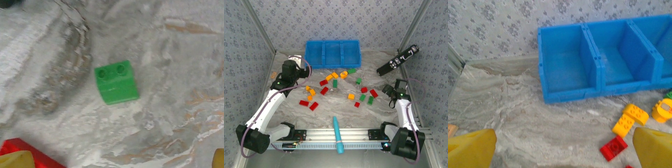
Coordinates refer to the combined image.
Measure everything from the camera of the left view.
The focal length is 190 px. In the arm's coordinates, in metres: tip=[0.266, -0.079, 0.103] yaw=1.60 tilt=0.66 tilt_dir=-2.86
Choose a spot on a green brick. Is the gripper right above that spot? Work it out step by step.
Green brick: pixel (116, 82)
Where the gripper would land: (142, 142)
Error right in the picture ≈ -0.016 m
Error up in the picture ≈ 0.051 m
Picture right, in the arm's axes = (cos(yaw), sin(yaw)) = (cos(1.60), sin(1.60)) = (-0.029, 1.000)
Picture up, in the arm's axes = (-sin(yaw), cos(yaw)) = (-1.000, -0.029)
Move = error right × picture right + error up × picture up = -0.016 × (-0.029, 1.000) + 0.051 × (-1.000, -0.029) = (-0.051, -0.017) m
Target = tip + move = (0.266, -0.079) + (-0.051, -0.017) = (0.215, -0.096) m
Length of the move = √((-0.051)² + (-0.017)²) = 0.054 m
Lined up (within 0.02 m)? 0.054 ≥ 0.02, so no
